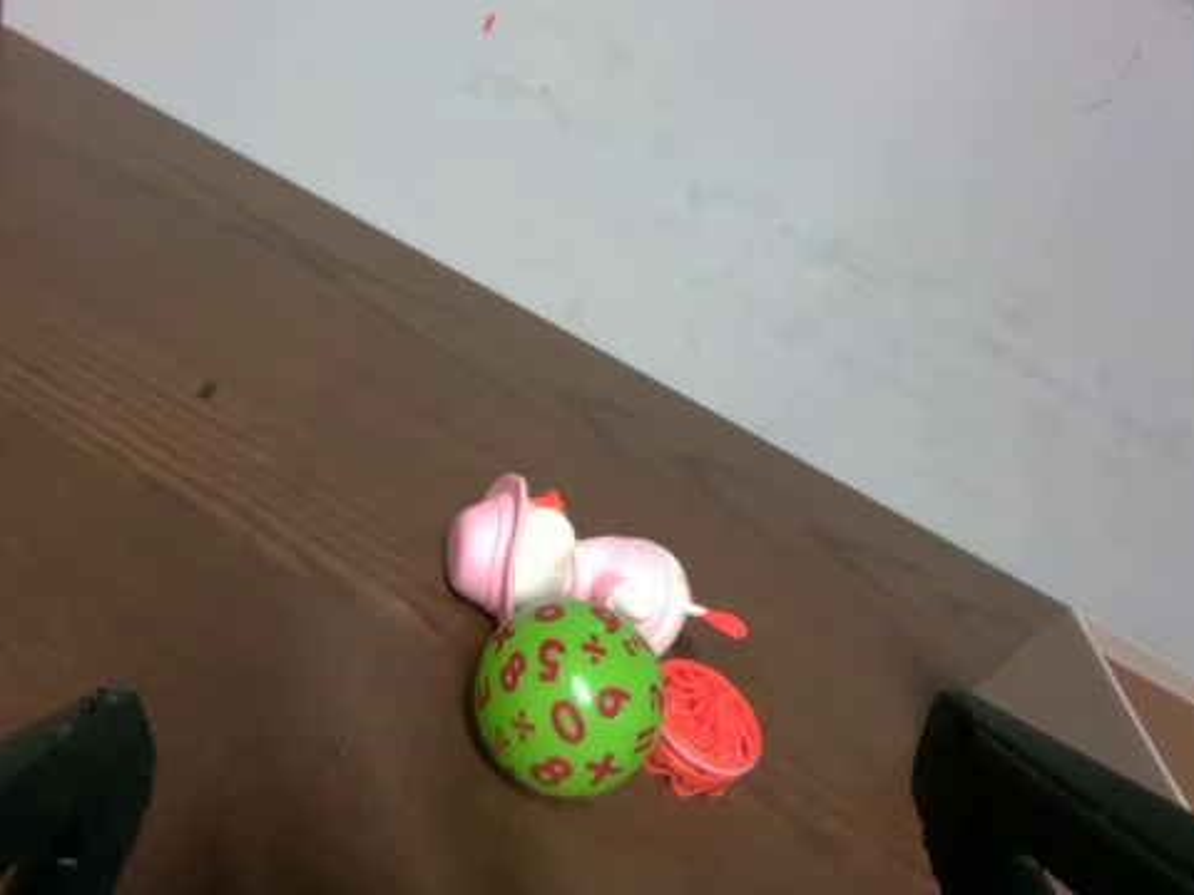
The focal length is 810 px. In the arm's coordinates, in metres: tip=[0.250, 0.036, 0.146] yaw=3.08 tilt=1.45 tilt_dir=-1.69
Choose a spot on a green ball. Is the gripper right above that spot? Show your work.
Green ball: pixel (568, 694)
Where the gripper would land: below the image
Gap right in the image ≈ 0.067 m
Gap up in the image ≈ 0.106 m
Image right, in the arm's axes = (cos(yaw), sin(yaw)) = (cos(3.08), sin(3.08)) = (-0.998, 0.062)
Image up, in the arm's axes = (-sin(yaw), cos(yaw)) = (-0.062, -0.998)
Move = gap right × image right + gap up × image up = 0.067 × (-0.998, 0.062) + 0.106 × (-0.062, -0.998) = (-0.073, -0.102) m
Goal = tip + move = (0.250, 0.036) + (-0.073, -0.102) = (0.177, -0.066) m
Length of the move = √((-0.073)² + (-0.102)²) = 0.125 m
Lined up (within 0.02 m)? 0.125 ≥ 0.02, so no
